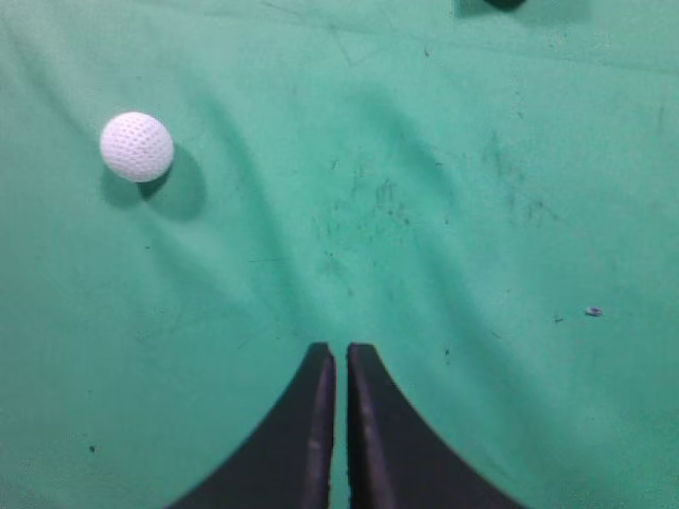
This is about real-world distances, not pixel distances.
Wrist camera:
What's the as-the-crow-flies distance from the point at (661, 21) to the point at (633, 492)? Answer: Somewhere around 259 millimeters.
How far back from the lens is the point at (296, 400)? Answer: Around 89 millimeters.
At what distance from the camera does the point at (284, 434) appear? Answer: It's 78 millimeters away.
